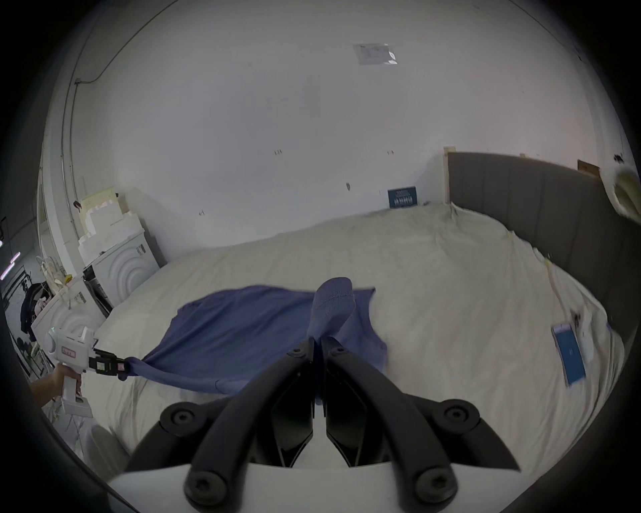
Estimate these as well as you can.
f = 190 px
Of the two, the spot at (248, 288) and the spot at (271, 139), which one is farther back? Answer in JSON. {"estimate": "spot at (271, 139)"}
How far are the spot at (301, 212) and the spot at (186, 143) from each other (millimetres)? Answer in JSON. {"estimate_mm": 938}
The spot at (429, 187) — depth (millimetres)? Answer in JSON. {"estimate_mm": 978}
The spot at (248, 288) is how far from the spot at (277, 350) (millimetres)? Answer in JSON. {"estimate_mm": 283}
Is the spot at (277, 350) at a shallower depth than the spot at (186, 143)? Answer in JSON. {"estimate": true}
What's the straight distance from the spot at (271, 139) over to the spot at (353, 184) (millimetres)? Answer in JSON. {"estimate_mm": 535}
